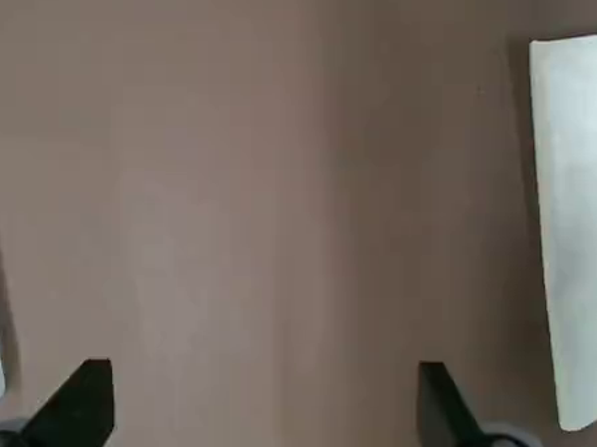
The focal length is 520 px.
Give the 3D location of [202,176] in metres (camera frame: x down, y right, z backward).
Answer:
(-0.055, -0.112, -0.601)

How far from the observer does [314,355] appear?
2.082 feet

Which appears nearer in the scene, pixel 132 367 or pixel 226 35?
pixel 226 35

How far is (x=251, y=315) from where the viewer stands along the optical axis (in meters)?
0.62

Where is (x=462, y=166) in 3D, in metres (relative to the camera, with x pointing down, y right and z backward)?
(-0.068, 0.195, -0.613)

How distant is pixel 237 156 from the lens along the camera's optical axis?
0.60m

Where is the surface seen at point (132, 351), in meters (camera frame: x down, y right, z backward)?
(0.153, -0.198, -0.625)

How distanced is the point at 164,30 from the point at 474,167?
0.39 m

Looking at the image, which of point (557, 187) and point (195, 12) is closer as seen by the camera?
point (195, 12)

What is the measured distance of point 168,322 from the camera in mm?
622

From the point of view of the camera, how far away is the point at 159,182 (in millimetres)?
600

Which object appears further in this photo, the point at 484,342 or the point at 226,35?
the point at 484,342

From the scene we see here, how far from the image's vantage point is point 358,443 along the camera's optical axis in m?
0.65

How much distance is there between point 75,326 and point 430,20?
55.1cm

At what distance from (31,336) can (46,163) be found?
0.21 metres

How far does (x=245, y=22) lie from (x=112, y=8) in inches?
5.90

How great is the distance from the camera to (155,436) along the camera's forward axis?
25.17 inches

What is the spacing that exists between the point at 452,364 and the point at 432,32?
1.314ft

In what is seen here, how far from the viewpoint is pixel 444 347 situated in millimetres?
641

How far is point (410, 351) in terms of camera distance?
640 millimetres

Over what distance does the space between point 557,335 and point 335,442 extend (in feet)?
0.99
